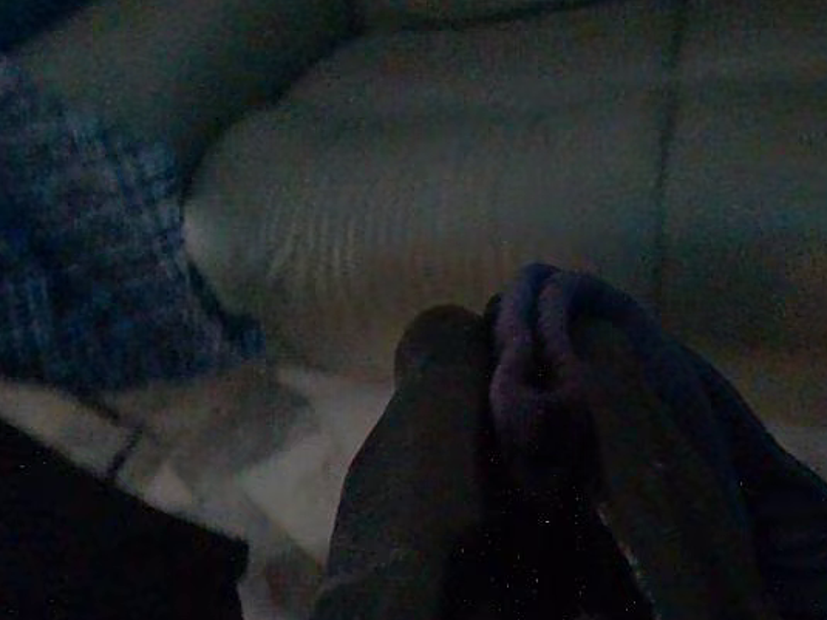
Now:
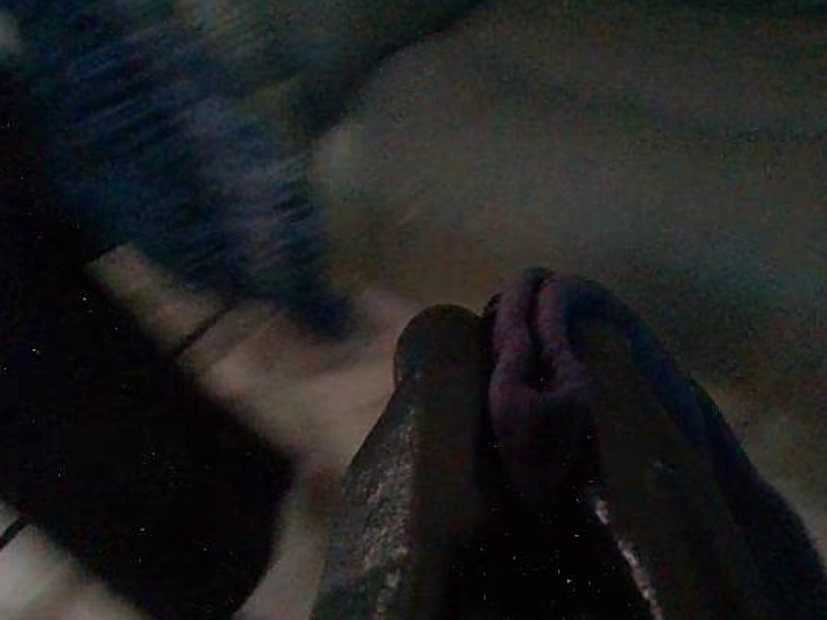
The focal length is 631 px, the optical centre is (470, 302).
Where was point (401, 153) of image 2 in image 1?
[258, 213]
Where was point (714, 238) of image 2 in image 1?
[548, 197]
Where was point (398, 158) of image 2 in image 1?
[256, 218]
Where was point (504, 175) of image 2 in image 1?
[354, 202]
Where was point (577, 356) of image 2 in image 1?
on the gripper
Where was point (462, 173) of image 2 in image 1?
[317, 212]
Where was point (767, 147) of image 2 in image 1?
[576, 111]
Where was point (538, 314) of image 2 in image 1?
on the gripper
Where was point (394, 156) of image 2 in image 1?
[253, 217]
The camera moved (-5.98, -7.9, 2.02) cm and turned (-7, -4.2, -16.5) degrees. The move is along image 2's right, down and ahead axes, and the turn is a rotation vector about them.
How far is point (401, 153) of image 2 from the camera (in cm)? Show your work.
Match in image 1: (258, 213)
Lens distortion: small
Without the rotation = (258, 213) rotated by (7, 4.2, 16.5) degrees = (347, 85)
Disparity in y = 85 - 153 = -68 px
Pixels from centre = 85 - 302 = -217 px
Depth = (focal length * move down - pixels from centre * move ahead) / disparity = (631 * (-7.9) - (-217) * 2.02) / (-68) = (-4984.9 - (-438.34)) / (-68) = -4546.56 / (-68) = 66.9 cm
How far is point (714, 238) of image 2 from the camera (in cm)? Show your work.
Match in image 1: (548, 197)
Lens distortion: small
Without the rotation = (548, 197) rotated by (7, 4.2, 16.5) degrees = (637, 149)
Disparity in y = 149 - 238 = -89 px
Pixels from centre = 149 - 302 = -153 px
Depth = (focal length * move down - pixels from centre * move ahead) / disparity = (631 * (-7.9) - (-153) * 2.02) / (-89) = (-4984.9 - (-309.06)) / (-89) = -4675.84 / (-89) = 52.5 cm
